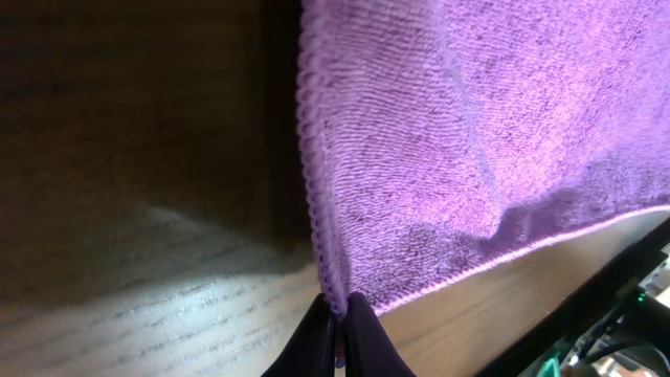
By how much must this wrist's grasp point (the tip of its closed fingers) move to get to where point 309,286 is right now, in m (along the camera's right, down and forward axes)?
(-0.008, -0.002, 0.017)

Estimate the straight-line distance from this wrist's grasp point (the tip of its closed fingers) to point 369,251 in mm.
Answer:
25

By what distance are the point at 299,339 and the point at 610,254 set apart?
16.45 inches

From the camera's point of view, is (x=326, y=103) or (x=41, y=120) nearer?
(x=41, y=120)

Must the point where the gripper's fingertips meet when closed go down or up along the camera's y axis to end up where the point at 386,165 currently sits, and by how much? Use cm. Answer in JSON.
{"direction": "up", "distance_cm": 4.0}

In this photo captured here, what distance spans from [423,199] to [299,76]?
0.062 meters

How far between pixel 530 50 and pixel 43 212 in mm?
137

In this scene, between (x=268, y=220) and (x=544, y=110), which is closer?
(x=268, y=220)

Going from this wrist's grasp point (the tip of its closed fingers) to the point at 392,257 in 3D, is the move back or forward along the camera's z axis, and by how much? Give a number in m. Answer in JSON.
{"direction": "forward", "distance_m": 0.025}

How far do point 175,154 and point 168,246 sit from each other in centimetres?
2.3

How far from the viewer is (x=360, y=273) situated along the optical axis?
0.377 feet

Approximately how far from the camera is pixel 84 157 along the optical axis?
60 millimetres

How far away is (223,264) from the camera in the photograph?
89 mm

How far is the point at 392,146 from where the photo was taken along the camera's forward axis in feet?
0.318

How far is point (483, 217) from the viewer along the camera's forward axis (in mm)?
139

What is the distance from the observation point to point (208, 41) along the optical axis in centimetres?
6.3

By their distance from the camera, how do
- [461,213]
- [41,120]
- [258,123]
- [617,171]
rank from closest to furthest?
1. [41,120]
2. [258,123]
3. [461,213]
4. [617,171]

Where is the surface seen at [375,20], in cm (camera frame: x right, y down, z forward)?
(0.9, -3.9, 7.8)

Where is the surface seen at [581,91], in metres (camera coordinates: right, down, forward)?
(0.103, -0.041, 0.142)

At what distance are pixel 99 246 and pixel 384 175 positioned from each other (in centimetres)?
7.2

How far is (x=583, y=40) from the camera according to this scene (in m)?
0.127

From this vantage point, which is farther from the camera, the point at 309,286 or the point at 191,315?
the point at 309,286

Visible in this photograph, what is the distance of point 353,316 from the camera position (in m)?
0.076

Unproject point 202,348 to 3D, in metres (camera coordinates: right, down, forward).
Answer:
(-0.040, 0.047, 0.099)

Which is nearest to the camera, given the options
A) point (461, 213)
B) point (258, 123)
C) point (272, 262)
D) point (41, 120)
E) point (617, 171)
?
point (41, 120)

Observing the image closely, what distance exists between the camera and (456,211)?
129 mm

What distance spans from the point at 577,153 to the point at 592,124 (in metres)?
0.015
